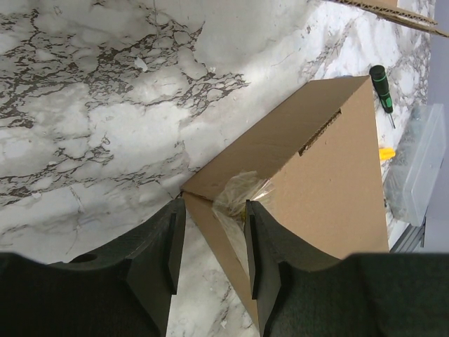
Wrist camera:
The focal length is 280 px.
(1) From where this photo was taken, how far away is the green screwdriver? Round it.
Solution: around 37cm
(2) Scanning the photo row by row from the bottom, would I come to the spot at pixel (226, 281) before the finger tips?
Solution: yes
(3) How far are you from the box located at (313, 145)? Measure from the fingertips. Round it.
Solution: around 9cm
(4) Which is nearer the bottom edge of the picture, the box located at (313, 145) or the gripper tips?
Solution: the gripper tips
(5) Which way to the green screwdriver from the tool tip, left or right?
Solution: right
